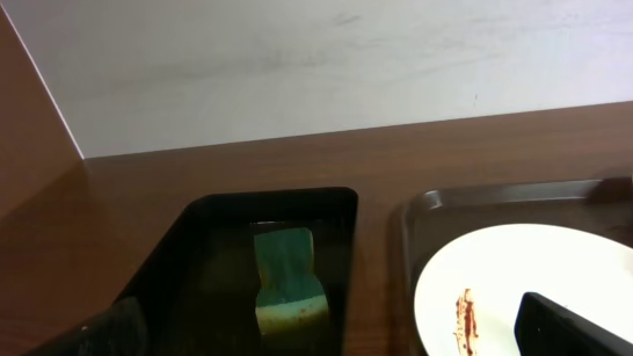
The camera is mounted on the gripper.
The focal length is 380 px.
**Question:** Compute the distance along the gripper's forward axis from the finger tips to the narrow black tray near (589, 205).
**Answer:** Looks like 9.9 inches.

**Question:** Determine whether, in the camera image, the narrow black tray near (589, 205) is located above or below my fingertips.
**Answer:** The narrow black tray near (589, 205) appears above the fingertips in the camera image.

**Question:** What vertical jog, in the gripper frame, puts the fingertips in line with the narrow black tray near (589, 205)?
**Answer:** It's 4.4 inches down.

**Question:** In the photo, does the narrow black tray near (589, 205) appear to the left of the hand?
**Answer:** No

